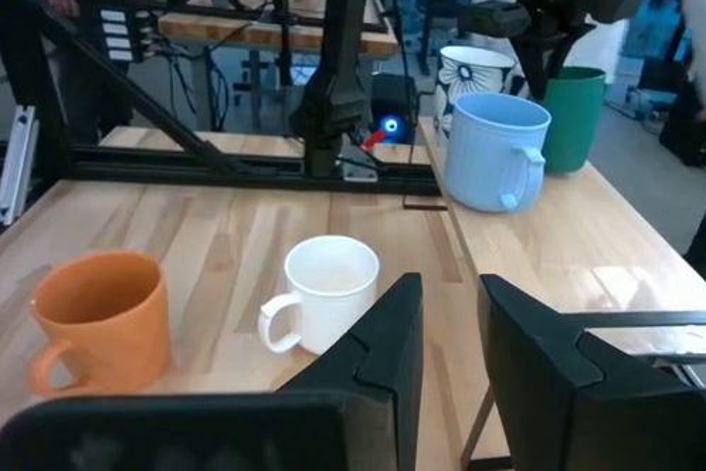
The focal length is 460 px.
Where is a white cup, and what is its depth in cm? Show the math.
Pixel: (329, 263)
Edges: (297, 344), (350, 239)
Span in the image = sqrt((350 - 297)^2 + (344 - 239)^2) = 118 px
Physical span: about 11.1 cm
Depth = focal length * physical span / span in the image = 460 * 11.1 / 118 = 43.3 cm
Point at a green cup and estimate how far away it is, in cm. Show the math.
Pixel: (576, 90)
Edges: (566, 172), (575, 67)
Span in the image = sqrt((575 - 566)^2 + (172 - 67)^2) = 105 px
Physical span: about 11.6 cm
Depth = focal length * physical span / span in the image = 460 * 11.6 / 105 = 50.8 cm
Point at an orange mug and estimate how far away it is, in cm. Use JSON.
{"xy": [99, 302], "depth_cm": 38.8}
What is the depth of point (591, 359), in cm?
6.7
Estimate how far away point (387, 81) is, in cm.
233.5
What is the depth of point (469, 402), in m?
0.424
